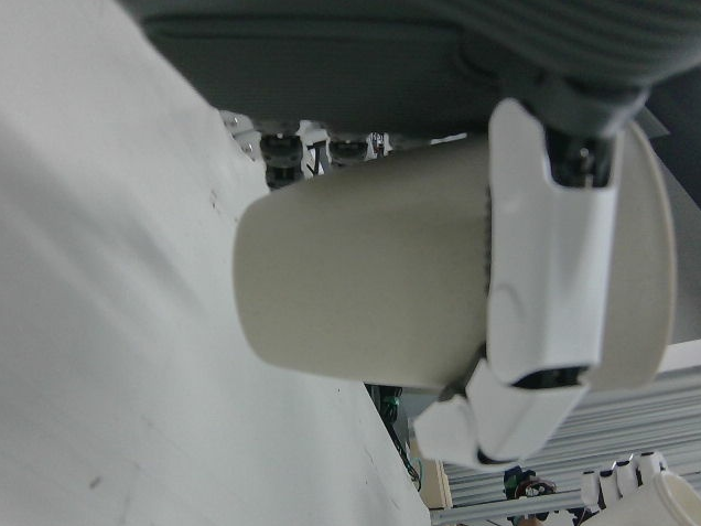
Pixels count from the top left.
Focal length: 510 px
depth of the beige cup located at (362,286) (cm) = 11.3
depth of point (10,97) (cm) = 22.2
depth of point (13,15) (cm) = 23.8
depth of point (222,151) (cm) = 45.6
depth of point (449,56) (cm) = 8.1
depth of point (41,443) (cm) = 20.5
